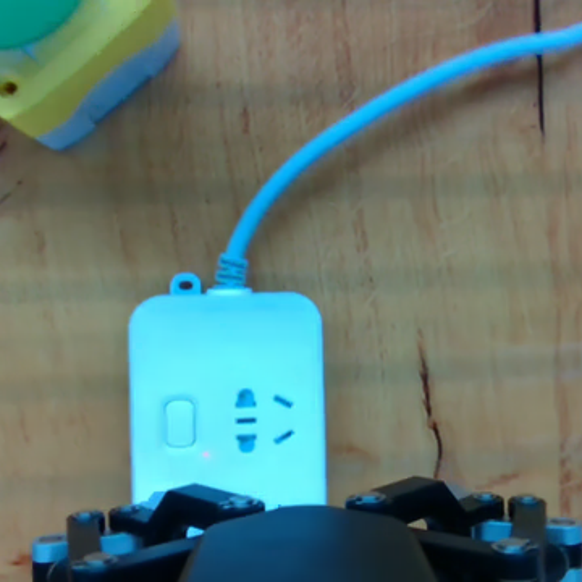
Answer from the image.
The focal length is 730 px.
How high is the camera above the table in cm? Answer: 31.0 centimeters
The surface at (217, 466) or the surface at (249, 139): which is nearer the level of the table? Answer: the surface at (249, 139)
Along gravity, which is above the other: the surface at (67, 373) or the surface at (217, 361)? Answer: the surface at (217, 361)
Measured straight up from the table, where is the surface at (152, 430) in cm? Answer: 3.1 centimeters
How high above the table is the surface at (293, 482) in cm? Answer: 3.1 centimeters
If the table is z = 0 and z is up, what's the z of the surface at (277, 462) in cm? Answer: 3.1 centimeters
